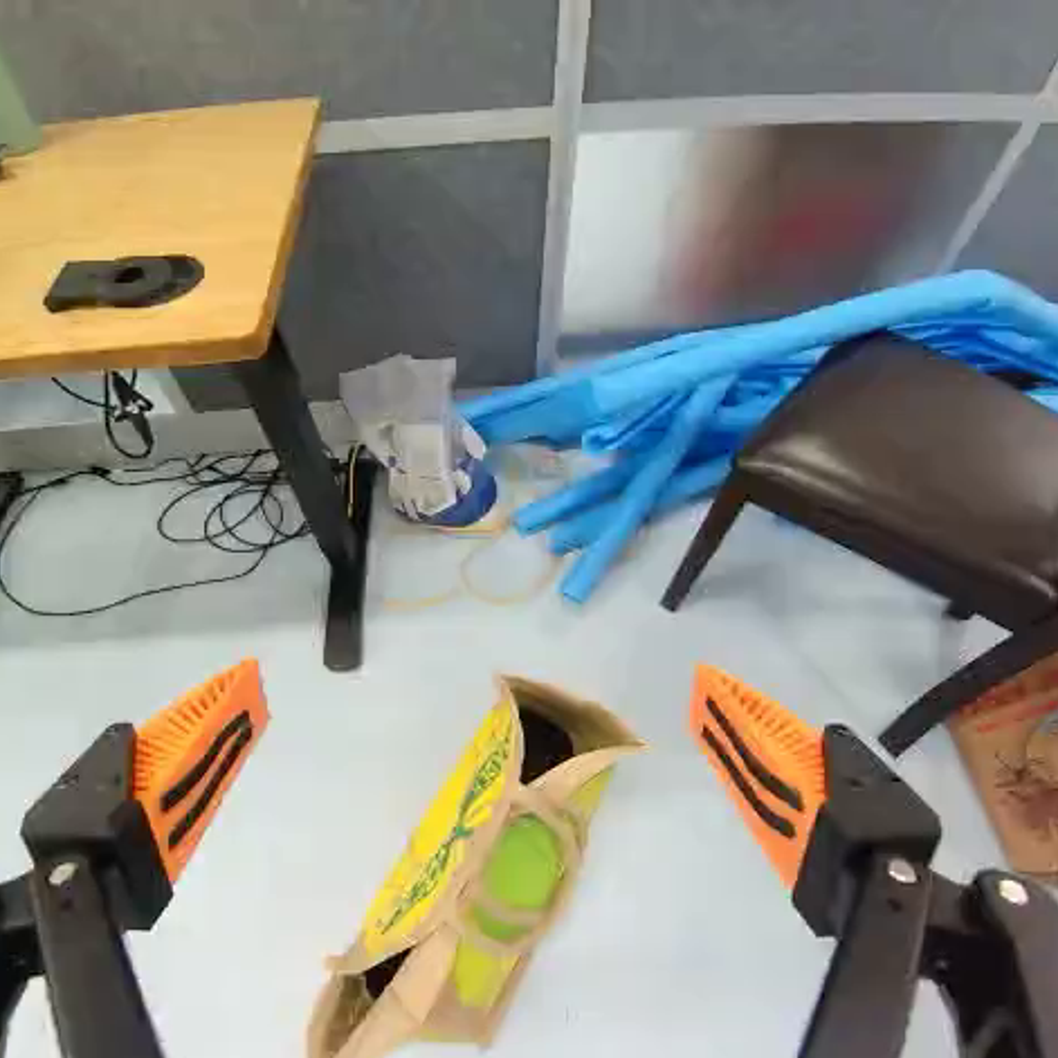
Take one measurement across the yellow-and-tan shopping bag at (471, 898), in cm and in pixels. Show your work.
True span ≈ 21.7 cm
Edges: (398, 858), (538, 936)
Apparent span = √((538 − 398)² + (936 − 858)²) = 160 px
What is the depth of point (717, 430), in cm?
114.9
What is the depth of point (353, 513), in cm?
122.5
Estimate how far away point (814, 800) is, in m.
0.117
